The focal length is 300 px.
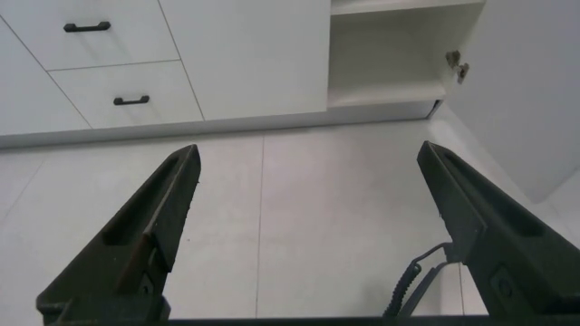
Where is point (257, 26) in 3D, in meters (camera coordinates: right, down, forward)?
(-0.075, -0.337, 0.705)

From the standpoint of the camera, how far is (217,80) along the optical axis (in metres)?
0.816

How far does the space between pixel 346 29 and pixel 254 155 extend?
0.640 m

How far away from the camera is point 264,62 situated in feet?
2.560

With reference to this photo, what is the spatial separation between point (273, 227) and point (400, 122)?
580 millimetres

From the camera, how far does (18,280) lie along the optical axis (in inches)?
29.13

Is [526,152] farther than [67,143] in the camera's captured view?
No

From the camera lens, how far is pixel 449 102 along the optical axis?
0.878 meters

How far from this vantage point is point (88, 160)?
3.267 ft

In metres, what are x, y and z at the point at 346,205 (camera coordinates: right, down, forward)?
(0.161, 0.108, 0.825)

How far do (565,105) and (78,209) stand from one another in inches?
48.48

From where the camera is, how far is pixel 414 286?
0.672m

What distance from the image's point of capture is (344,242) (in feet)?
2.477

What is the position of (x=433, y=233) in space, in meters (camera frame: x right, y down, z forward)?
(0.375, 0.173, 0.757)

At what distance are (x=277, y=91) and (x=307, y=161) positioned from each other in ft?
0.766

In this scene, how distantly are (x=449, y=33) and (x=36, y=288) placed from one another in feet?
4.267

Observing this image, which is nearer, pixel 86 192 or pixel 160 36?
pixel 160 36

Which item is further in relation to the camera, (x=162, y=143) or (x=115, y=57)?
(x=162, y=143)

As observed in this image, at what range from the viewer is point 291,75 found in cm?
81.6

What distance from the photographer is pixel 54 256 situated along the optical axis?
30.55 inches

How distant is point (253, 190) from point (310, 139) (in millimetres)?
265
